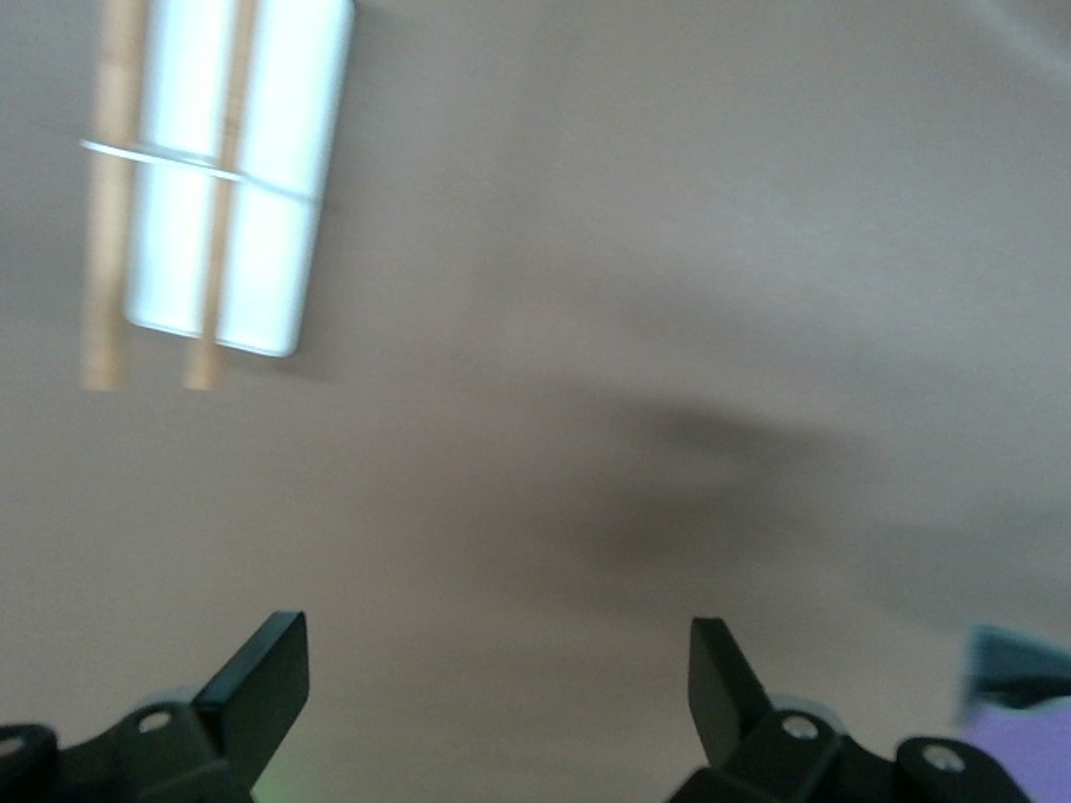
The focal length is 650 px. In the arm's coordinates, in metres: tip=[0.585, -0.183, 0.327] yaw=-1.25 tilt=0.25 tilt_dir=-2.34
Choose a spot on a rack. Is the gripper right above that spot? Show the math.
Rack: pixel (235, 186)
Where the gripper would land: (472, 356)
Error right in the image ≈ -0.121 m
Error up in the image ≈ 0.121 m
Image right, in the arm's axes = (cos(yaw), sin(yaw)) = (cos(-1.25), sin(-1.25)) = (0.315, -0.949)
Image up, in the arm's axes = (-sin(yaw), cos(yaw)) = (0.949, 0.315)
Move = error right × image right + error up × image up = -0.121 × (0.315, -0.949) + 0.121 × (0.949, 0.315) = (0.077, 0.153) m
Goal = tip + move = (0.585, -0.183) + (0.077, 0.153) = (0.662, -0.030) m
Length of the move = √(0.077² + 0.153²) = 0.171 m
Lined up (within 0.02 m)? 0.171 ≥ 0.02, so no
